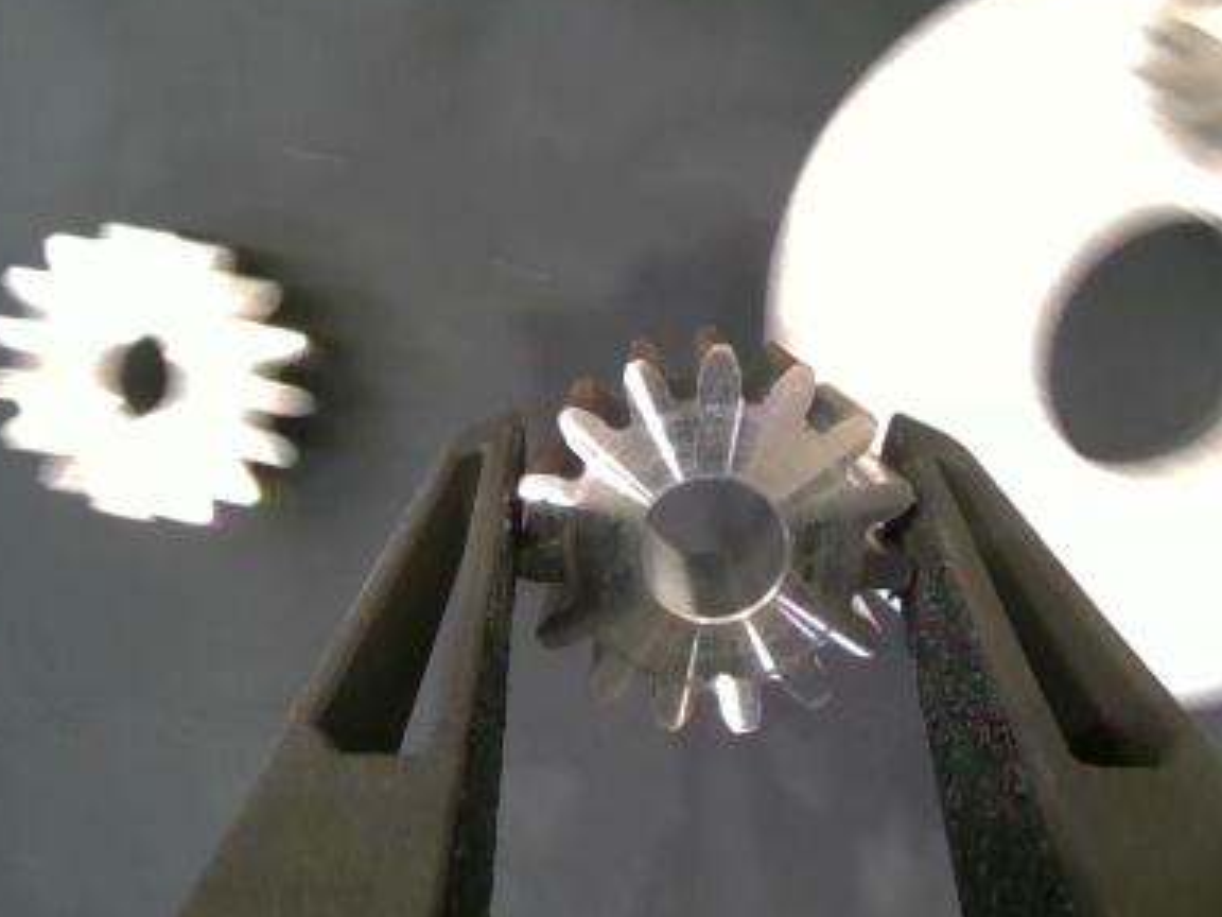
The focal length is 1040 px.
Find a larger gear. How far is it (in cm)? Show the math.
Position in the image: (660, 542)
Edges: (520, 488), (865, 576)
Size in the image = sqrt((865 - 520)**2 + (576 - 488)**2) = 356 px
Physical size ~ 3.7 cm
Depth = focal length * physical size / size in the image = 1040 * 3.7 / 356 = 10.8 cm
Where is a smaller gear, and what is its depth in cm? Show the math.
Position in the image: (144, 342)
Edges: (107, 509), (183, 240)
Size in the image = sqrt((183 - 107)**2 + (509 - 240)**2) = 280 px
Physical size ~ 4.8 cm
Depth = focal length * physical size / size in the image = 1040 * 4.8 / 280 = 17.8 cm
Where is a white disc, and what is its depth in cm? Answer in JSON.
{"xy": [1000, 163], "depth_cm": 18.7}
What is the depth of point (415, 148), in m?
0.19
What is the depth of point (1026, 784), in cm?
7.6
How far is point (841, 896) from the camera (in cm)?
21.8
